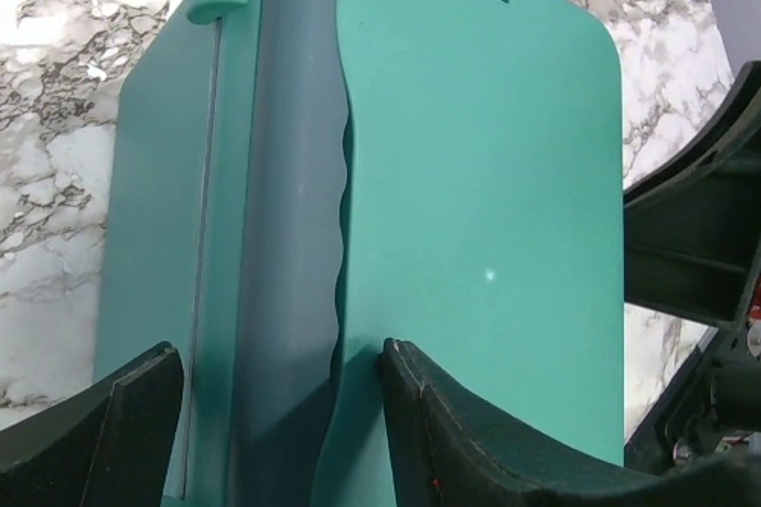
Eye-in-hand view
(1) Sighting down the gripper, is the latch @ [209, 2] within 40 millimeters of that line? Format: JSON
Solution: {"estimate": false}
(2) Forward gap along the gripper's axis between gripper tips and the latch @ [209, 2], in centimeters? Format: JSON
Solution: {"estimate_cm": 7.0}
